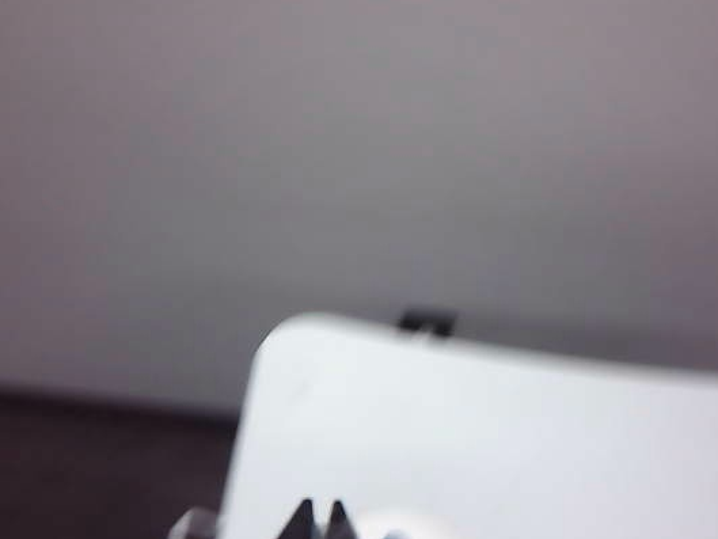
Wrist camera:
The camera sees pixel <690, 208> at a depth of 81.3 cm.
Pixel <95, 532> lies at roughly 105.2 cm from the camera.
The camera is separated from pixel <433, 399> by 50.3 cm.
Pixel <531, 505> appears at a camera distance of 43.7 cm.
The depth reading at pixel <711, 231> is 83.4 cm.
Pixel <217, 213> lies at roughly 87.5 cm from the camera.
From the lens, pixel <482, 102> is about 74.4 cm away.
